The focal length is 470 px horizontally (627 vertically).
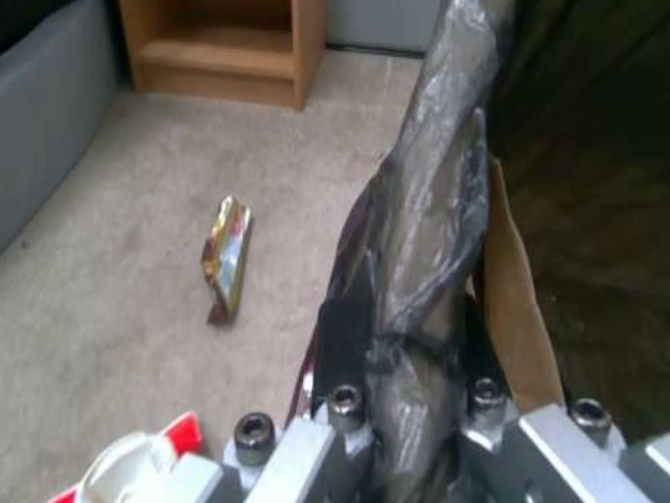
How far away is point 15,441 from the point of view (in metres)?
0.539

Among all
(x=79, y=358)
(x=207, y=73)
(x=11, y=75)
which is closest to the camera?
(x=79, y=358)

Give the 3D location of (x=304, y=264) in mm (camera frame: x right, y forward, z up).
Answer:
(-47, 759, -16)

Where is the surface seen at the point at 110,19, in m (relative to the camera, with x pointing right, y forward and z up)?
(-0.455, 0.990, 0.352)

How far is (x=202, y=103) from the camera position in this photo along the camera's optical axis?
42.85 inches

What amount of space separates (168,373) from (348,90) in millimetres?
736

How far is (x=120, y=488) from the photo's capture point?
1.462 ft

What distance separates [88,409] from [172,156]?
1.519 ft

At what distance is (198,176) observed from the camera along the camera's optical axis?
90.2 centimetres

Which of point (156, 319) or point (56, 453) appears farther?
point (156, 319)

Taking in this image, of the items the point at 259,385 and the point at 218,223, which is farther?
the point at 218,223

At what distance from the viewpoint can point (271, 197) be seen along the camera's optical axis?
2.864 ft

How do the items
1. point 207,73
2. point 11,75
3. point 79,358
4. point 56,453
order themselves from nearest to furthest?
point 56,453
point 79,358
point 11,75
point 207,73

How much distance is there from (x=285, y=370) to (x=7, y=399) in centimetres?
33.1

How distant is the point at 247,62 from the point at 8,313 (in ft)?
2.102

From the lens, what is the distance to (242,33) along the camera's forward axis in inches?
47.79

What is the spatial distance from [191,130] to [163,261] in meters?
0.329

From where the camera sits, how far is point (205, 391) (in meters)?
0.596

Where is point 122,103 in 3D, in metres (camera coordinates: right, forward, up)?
(-0.459, 1.052, 0.239)

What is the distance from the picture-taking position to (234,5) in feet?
4.298

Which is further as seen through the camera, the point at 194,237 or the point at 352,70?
the point at 352,70

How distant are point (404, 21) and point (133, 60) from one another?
0.676m

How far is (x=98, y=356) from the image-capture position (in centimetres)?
62.2
